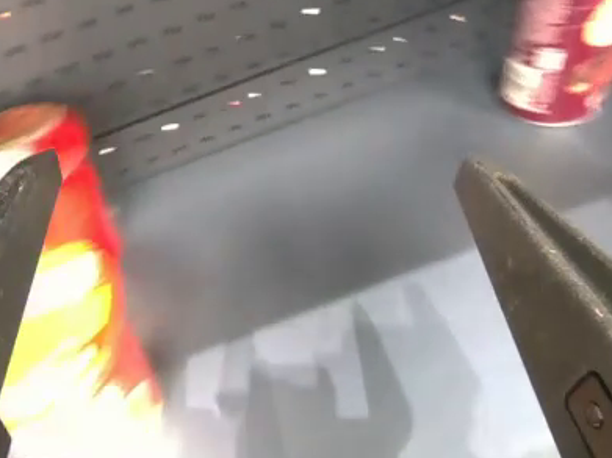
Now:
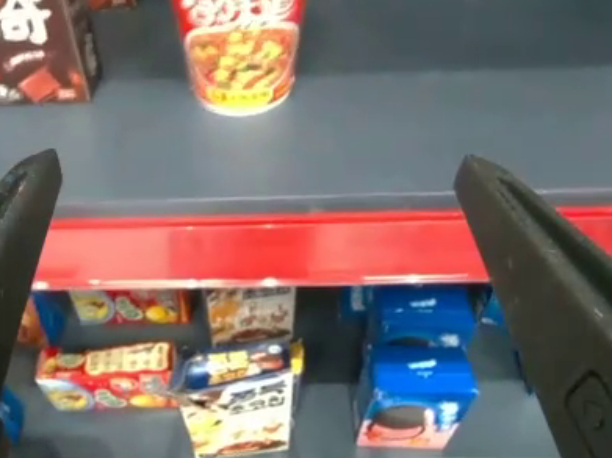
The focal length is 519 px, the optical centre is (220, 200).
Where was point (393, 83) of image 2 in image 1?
[268, 347]
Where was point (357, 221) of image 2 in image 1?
out of view
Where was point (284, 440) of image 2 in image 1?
out of view
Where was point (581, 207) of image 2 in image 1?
out of view
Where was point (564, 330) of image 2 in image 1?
on the gripper
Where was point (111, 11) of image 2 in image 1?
out of view
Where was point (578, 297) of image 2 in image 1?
on the gripper
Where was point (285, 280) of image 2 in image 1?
out of view
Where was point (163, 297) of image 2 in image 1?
out of view
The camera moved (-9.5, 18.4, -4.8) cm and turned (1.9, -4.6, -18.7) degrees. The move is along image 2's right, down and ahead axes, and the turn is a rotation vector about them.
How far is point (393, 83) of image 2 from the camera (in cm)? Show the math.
In image 1: (268, 347)
Lens distortion: small
Corrected for the turn = (268, 347) rotated by (-1.9, 4.6, 18.7) degrees = (257, 381)
Disparity in y = 381 - 83 = 298 px
Pixels from centre = 381 - 200 = 181 px
Depth = (focal length * move down - pixels from centre * move ahead) / disparity = (519 * 18.4 - 181 * (-4.8)) / 298 = (9549.6 - (-868.8)) / 298 = 10418.4 / 298 = 35.0 cm
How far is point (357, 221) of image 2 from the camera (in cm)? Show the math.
In image 1: out of view, so can't triangulate
Estimated depth: about 26.3 cm
